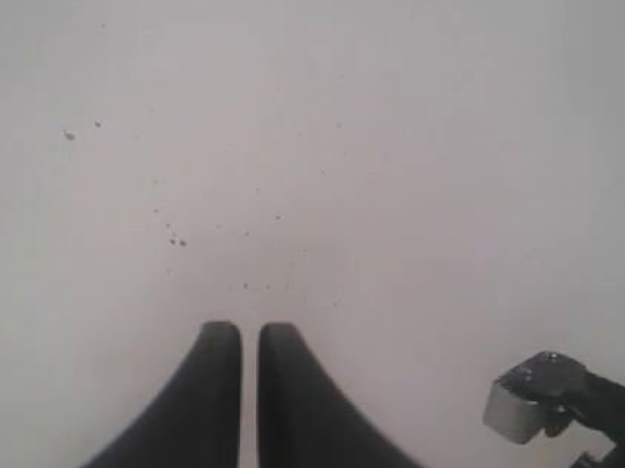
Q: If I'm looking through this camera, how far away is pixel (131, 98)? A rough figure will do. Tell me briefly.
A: That's 54 cm.
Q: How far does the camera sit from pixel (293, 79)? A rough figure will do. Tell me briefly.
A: I'd say 56 cm.
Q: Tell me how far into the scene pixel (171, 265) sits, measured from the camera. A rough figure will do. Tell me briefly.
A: 55 cm.
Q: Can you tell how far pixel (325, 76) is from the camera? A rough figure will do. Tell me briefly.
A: Approximately 57 cm.
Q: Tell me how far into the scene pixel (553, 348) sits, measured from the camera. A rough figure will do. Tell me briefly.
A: 64 cm from the camera.
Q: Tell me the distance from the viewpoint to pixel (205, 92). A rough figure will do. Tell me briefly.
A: 55 cm, roughly.
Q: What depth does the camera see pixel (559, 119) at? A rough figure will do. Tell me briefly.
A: 62 cm, roughly.
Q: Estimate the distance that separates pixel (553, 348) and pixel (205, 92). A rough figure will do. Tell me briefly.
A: Around 36 cm.
